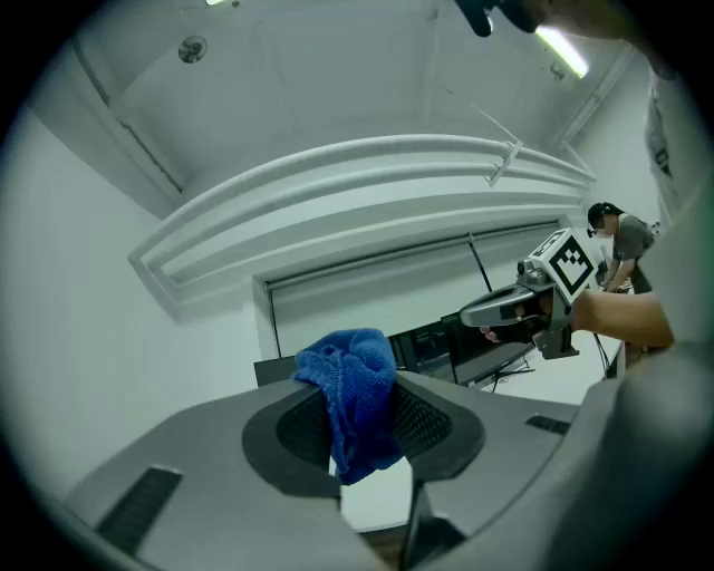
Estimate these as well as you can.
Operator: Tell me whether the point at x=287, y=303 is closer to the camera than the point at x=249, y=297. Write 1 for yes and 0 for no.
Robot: 0
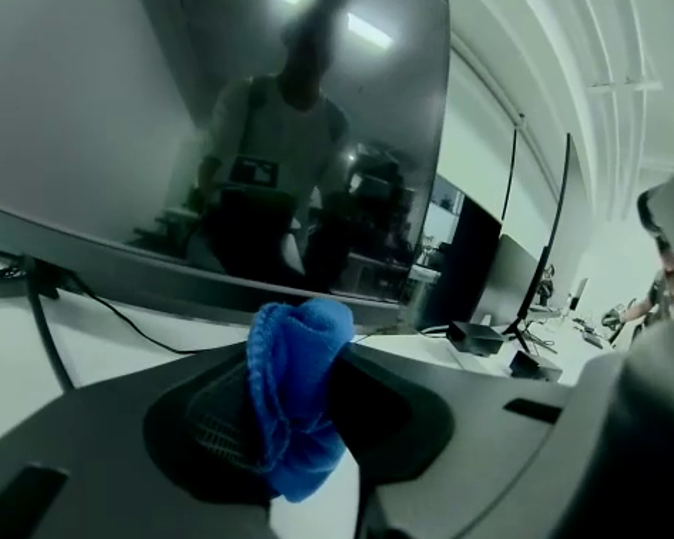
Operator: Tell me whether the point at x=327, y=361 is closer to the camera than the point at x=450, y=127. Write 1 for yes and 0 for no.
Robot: 1
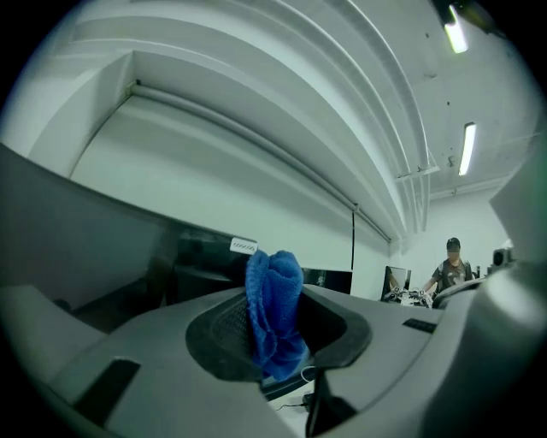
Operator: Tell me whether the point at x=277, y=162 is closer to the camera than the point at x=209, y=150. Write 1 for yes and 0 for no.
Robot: 0
